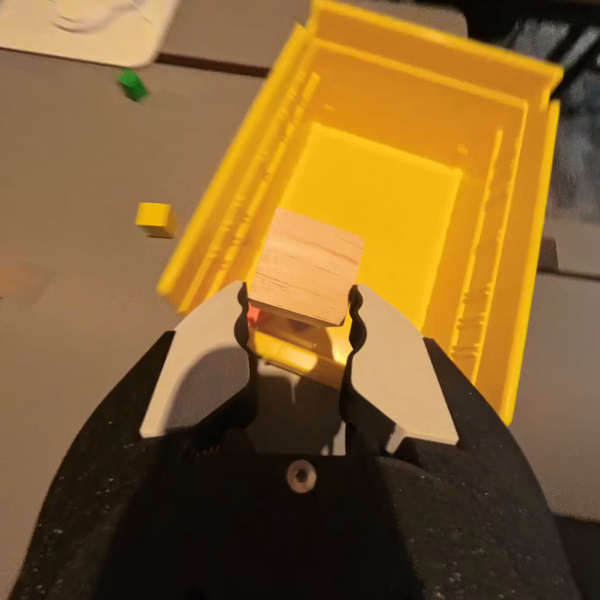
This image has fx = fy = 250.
In the real scene, the spot at pixel (319, 268) and the spot at pixel (286, 363) are separated by 0.093 m, point to point.
Measured in 3D, the distance from the spot at pixel (361, 92) to the spot at pixel (306, 144) is 0.074 m.
In this image, the depth of the spot at pixel (361, 92) is roughly 0.261 m.
The distance between the lens and the spot at pixel (319, 268) is 0.129 m.
As far as I can tell, the spot at pixel (43, 146) is 0.293 m from the camera.
Relative to the camera, the spot at pixel (306, 144) sits at a depth of 0.298 m.
Of the spot at pixel (286, 363) and the spot at pixel (202, 446), the lower depth value goes to the spot at pixel (202, 446).
The camera is separated from the spot at pixel (152, 527) by 0.042 m.
